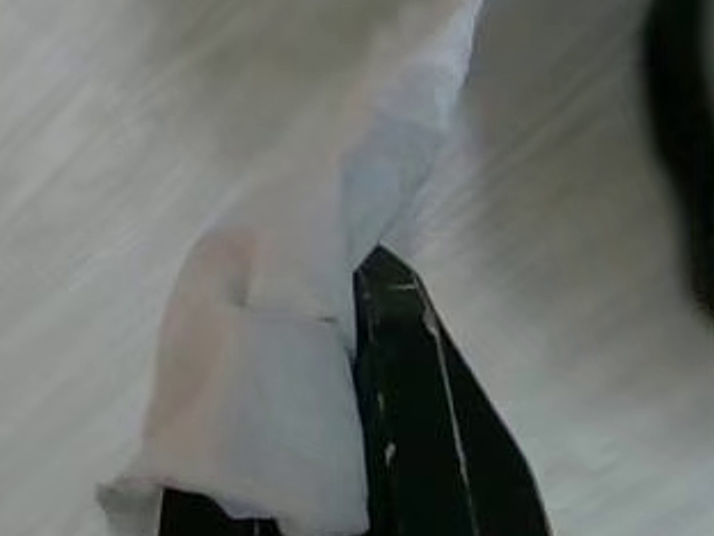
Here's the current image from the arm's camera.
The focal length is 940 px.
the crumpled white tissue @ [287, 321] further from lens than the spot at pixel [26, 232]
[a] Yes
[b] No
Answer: b
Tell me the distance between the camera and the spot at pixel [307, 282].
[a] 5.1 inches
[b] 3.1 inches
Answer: b
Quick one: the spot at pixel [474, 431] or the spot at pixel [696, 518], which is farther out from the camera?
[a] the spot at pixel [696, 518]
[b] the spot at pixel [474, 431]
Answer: a
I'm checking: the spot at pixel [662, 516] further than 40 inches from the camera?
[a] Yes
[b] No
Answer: b
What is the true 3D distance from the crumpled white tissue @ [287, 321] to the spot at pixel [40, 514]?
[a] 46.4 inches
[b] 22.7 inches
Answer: b
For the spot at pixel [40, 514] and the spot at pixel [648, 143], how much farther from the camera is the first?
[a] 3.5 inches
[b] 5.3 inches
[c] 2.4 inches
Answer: a
